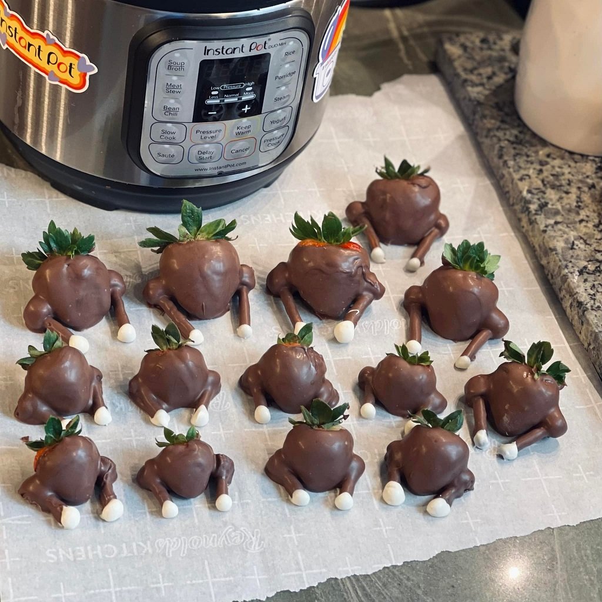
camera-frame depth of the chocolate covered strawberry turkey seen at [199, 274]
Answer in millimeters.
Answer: 812 mm
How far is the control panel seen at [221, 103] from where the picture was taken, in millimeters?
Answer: 797 mm
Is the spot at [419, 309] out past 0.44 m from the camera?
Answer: yes
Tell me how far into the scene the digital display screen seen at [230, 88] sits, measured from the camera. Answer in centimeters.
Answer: 79.2 cm
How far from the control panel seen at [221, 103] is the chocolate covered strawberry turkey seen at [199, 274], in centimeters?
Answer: 9.9 cm
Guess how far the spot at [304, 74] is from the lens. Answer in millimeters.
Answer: 818 mm
